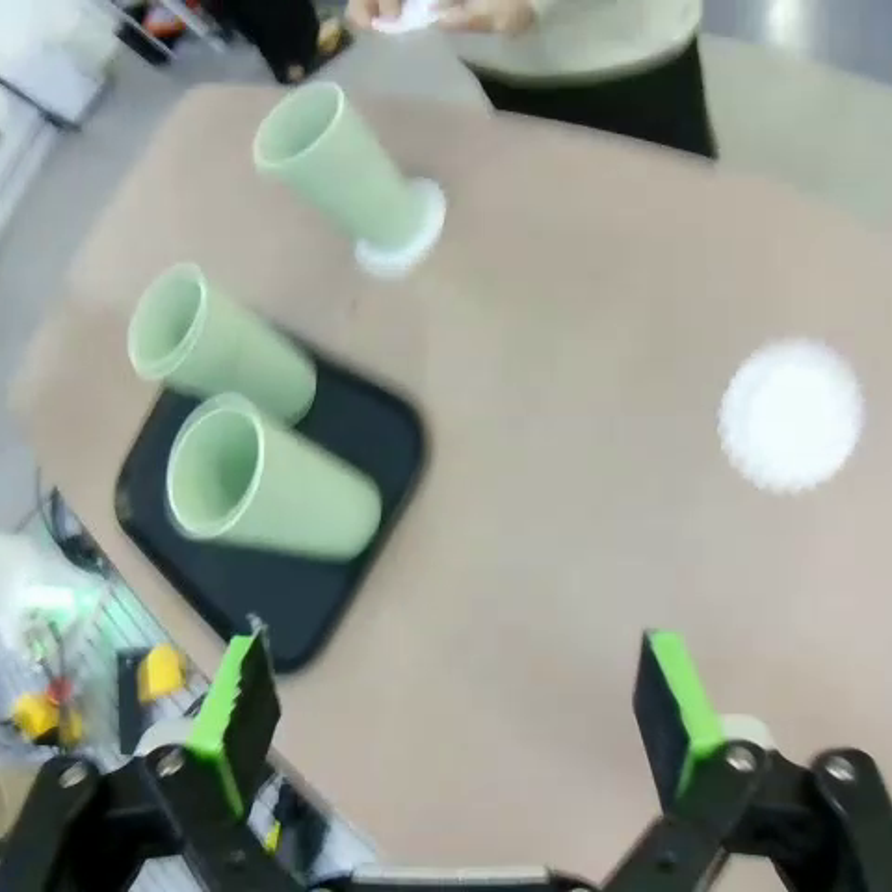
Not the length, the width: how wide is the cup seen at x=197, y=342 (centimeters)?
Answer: Just about 8.3 cm.
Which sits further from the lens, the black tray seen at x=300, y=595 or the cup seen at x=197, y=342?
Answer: The black tray is further.
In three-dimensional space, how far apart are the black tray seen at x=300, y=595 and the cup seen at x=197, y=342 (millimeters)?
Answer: I'd say 225 mm.
